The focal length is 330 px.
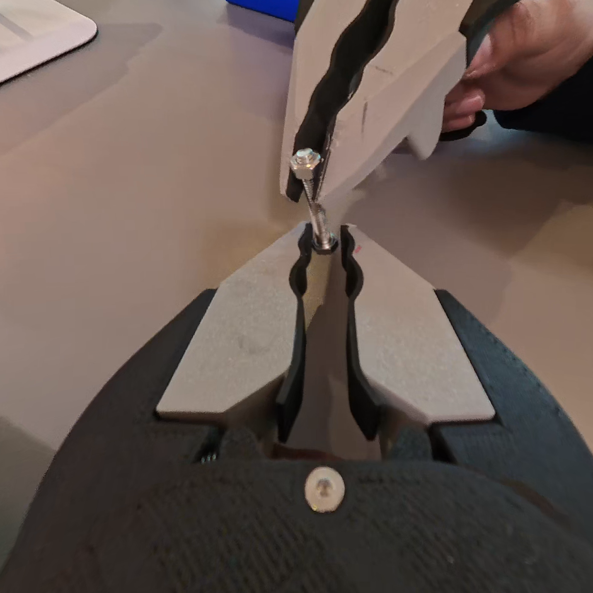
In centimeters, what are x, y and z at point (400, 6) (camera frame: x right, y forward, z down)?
(3.4, 9.5, -9.4)

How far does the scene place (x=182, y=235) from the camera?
0.681 feet

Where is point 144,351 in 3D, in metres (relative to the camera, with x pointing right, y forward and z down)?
(-0.034, 0.082, 0.012)

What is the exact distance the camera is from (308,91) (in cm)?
10.6

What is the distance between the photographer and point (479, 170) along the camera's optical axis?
0.711 feet

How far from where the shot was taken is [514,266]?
18.6cm

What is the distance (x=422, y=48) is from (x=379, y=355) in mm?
89

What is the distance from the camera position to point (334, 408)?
162 millimetres

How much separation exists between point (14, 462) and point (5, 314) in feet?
0.245

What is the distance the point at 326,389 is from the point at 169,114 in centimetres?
23.3

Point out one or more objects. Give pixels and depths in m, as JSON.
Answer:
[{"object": "small nut", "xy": [323, 245], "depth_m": 0.128}, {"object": "grey table", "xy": [102, 203], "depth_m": 0.220}]

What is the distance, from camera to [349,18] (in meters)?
0.105

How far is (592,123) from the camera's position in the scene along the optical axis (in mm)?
197

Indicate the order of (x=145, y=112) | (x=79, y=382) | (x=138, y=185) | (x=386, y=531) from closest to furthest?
1. (x=386, y=531)
2. (x=79, y=382)
3. (x=138, y=185)
4. (x=145, y=112)

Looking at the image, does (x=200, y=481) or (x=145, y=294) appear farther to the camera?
(x=145, y=294)

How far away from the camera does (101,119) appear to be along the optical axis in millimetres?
254

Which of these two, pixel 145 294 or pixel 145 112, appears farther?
pixel 145 112

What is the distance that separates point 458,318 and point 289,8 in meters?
0.357
